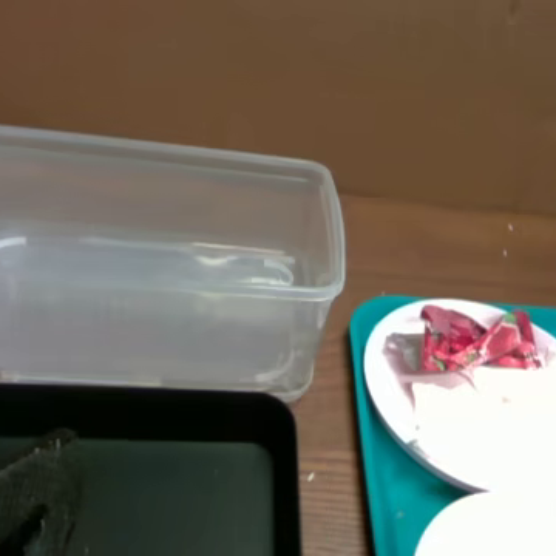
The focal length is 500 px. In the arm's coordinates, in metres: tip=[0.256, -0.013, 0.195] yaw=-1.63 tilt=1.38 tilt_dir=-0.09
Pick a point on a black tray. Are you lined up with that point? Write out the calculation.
Black tray: pixel (190, 465)
Going straight down, the gripper lands: below the picture
Gap right in the picture ≈ -0.050 m
Gap up in the picture ≈ 0.118 m
Picture right, in the arm's axes = (cos(yaw), sin(yaw)) = (cos(-1.63), sin(-1.63)) = (-0.059, -0.998)
Picture up, in the arm's axes = (-sin(yaw), cos(yaw)) = (0.998, -0.059)
Move = gap right × picture right + gap up × picture up = -0.050 × (-0.059, -0.998) + 0.118 × (0.998, -0.059) = (0.121, 0.043) m
Target = tip + move = (0.256, -0.013) + (0.121, 0.043) = (0.377, 0.030) m
Length of the move = √(0.121² + 0.043²) = 0.128 m
Lined up (within 0.02 m)? 0.128 ≥ 0.02, so no
